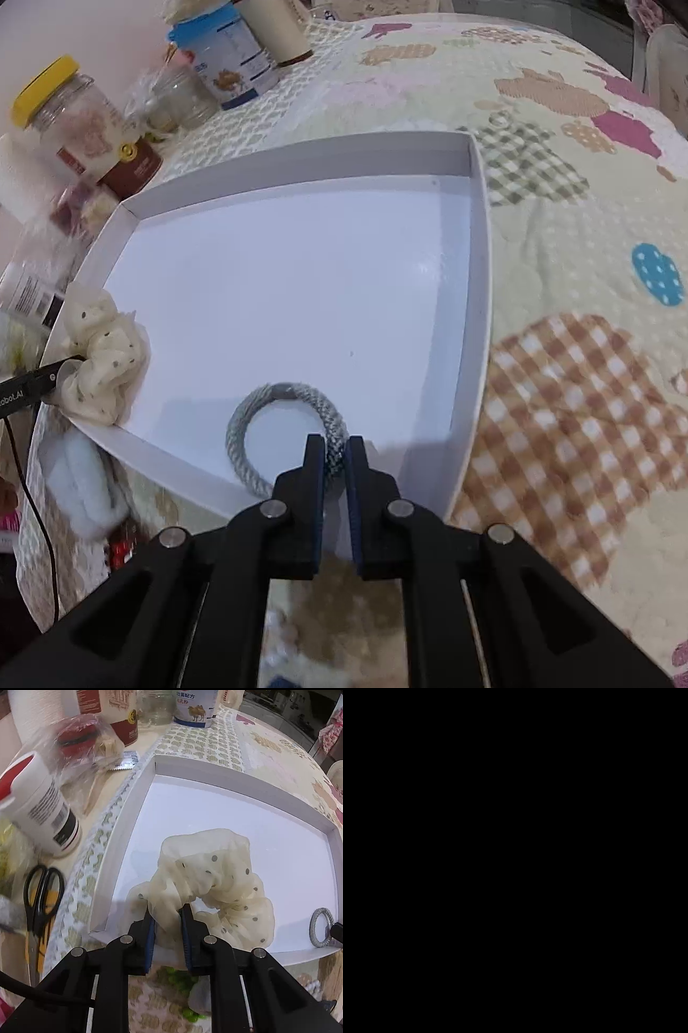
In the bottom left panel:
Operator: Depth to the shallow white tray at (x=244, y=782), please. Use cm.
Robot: approx. 18.0cm
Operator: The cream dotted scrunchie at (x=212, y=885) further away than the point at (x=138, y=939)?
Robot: yes
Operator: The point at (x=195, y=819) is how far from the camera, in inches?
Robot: approx. 6.9in
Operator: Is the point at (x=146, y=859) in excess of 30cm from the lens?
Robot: no
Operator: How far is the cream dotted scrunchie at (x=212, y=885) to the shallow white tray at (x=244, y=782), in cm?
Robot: approx. 15.5cm
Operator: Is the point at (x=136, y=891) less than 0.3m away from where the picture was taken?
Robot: yes
